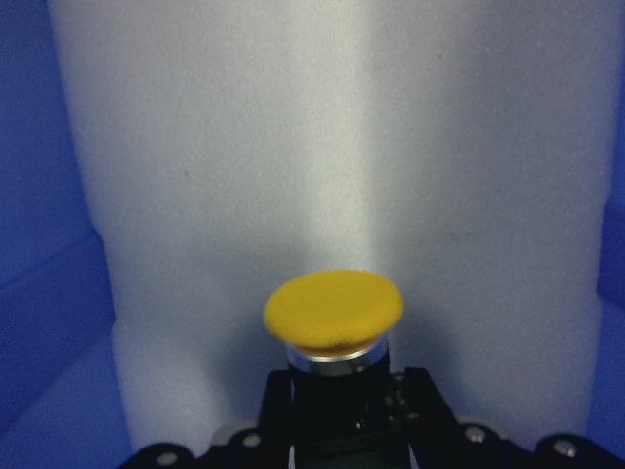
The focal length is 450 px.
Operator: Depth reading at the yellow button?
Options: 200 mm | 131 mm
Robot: 131 mm
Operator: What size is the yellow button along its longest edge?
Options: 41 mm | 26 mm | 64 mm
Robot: 41 mm
